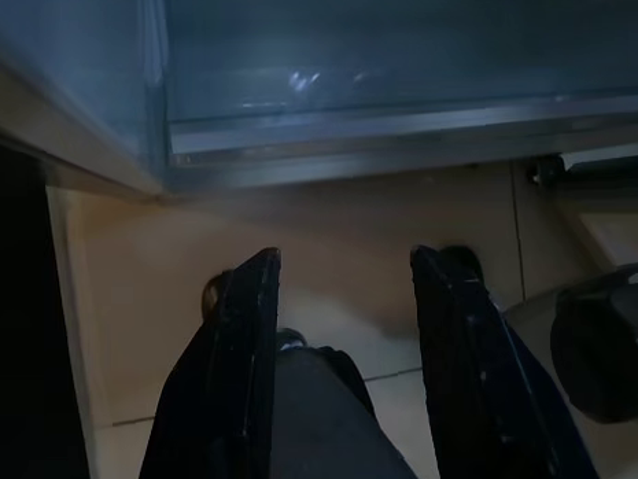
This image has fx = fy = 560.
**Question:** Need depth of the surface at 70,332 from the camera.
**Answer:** 59.3 centimetres

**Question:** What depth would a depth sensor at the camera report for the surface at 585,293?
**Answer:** 37.6 centimetres

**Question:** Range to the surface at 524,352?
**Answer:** 8.0 centimetres

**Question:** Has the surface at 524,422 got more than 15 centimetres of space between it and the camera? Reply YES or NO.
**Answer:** NO

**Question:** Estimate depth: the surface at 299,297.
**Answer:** 65.0 centimetres

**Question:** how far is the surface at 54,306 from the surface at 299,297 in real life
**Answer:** 26.3 centimetres

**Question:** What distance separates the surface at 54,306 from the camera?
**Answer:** 58.6 centimetres

